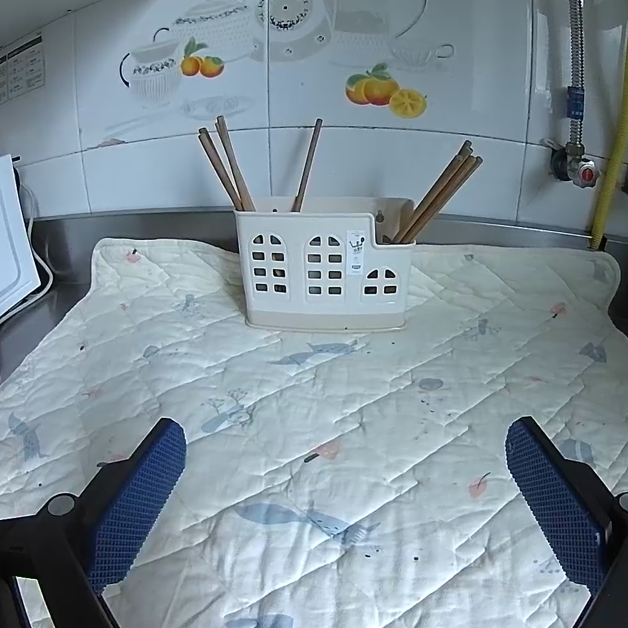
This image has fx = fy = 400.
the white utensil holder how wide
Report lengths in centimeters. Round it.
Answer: 19 cm
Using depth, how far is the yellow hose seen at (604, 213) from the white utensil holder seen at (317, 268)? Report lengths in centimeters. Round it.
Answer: 39 cm
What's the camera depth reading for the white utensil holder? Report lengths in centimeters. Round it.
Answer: 43 cm
